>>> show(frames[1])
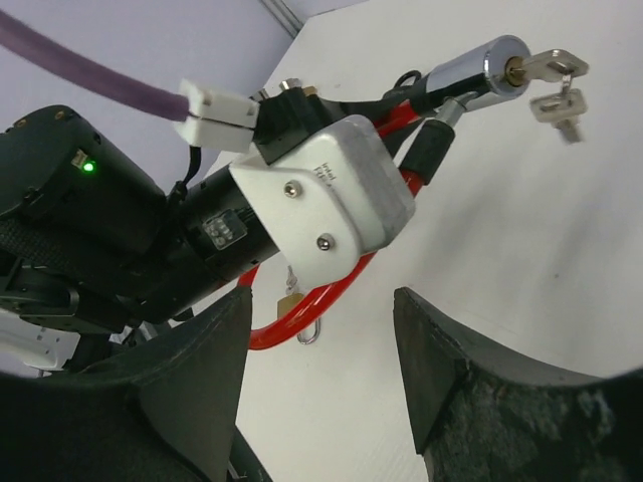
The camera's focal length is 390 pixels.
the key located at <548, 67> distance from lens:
0.149 m
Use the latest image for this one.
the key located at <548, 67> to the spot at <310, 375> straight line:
0.353 m
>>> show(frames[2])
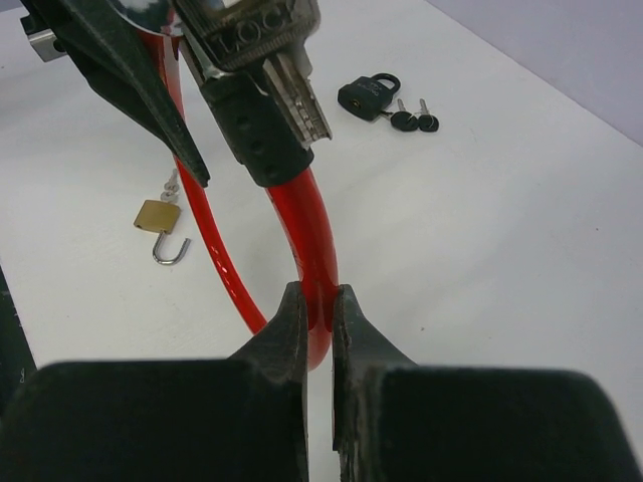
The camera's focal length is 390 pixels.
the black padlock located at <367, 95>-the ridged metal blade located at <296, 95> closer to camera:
The ridged metal blade
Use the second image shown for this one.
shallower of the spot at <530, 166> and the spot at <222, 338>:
The spot at <222, 338>
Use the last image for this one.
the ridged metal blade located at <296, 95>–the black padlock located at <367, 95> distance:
0.427 m
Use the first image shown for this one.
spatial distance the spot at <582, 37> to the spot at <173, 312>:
0.458 m
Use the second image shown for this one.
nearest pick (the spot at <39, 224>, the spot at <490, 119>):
The spot at <39, 224>
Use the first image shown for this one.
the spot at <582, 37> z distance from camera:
0.392 m
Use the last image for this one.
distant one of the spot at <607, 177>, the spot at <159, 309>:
The spot at <607, 177>
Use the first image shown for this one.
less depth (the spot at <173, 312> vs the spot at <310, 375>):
The spot at <173, 312>
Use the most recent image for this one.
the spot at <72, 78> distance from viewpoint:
0.515 m
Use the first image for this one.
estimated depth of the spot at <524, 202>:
0.351 m
